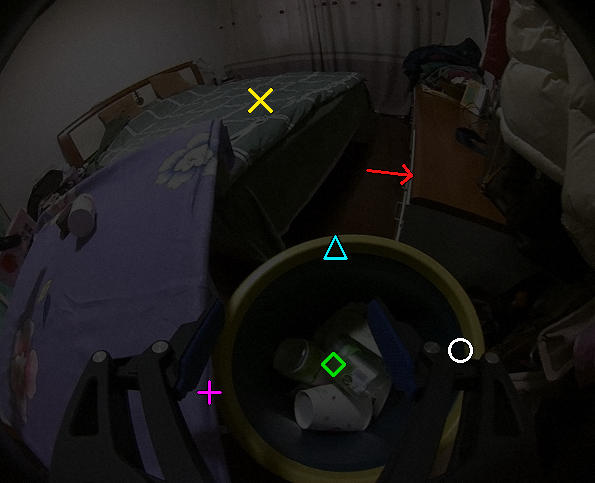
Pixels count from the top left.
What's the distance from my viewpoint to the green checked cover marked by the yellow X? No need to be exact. 110cm
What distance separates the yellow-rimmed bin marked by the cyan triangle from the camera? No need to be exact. 23cm
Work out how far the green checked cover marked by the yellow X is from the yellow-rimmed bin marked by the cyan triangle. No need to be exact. 122cm
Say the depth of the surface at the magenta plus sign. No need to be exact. 10cm
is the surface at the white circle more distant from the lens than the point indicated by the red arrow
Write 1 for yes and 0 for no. 0
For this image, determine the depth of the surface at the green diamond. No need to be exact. 24cm
